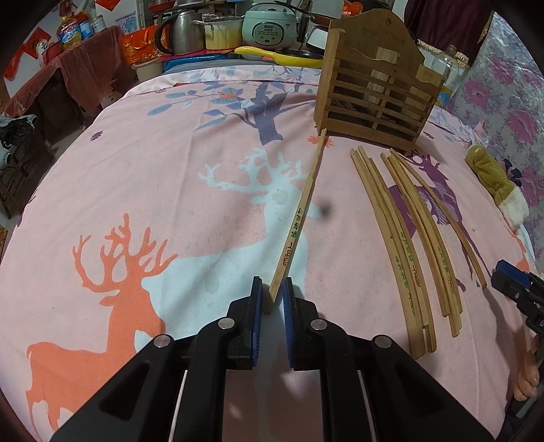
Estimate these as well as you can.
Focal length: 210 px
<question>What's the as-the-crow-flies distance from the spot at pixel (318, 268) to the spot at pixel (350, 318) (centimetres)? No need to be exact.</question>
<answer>The distance is about 4 centimetres.</answer>
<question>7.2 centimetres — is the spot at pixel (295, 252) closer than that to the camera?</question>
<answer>no</answer>
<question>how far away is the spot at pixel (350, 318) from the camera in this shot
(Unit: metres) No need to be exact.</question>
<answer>Roughly 0.12 metres from the viewpoint.</answer>
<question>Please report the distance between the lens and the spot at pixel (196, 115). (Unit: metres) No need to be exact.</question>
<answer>Somewhere near 0.23 metres.</answer>
